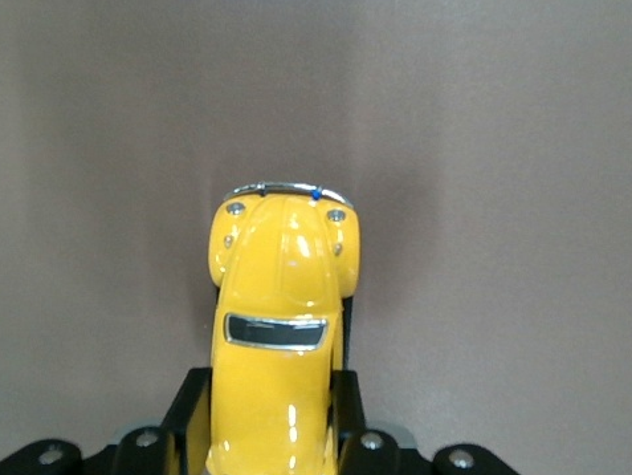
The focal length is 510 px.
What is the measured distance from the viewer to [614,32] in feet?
0.525

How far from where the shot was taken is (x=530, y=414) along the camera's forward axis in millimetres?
184

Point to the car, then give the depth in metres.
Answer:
[278, 342], 0.144 metres

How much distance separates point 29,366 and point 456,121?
0.573ft

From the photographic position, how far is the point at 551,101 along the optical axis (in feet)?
0.540

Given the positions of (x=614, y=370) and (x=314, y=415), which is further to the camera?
(x=614, y=370)

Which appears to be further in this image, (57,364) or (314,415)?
(57,364)

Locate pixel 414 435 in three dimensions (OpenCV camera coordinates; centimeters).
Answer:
(3.5, 7.1, 18.7)

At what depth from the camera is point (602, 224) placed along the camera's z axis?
0.171 m

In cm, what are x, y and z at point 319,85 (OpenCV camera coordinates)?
(0.1, -5.0, 16.6)

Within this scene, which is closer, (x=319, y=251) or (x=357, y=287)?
(x=319, y=251)

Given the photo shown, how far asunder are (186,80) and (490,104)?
0.101 metres

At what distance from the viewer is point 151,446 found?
0.116 meters

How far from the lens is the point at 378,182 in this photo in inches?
6.74

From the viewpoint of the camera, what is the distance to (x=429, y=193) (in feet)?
0.562

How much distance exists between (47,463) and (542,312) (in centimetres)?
15.2

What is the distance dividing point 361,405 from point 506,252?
7.5 centimetres

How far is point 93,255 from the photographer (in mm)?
179
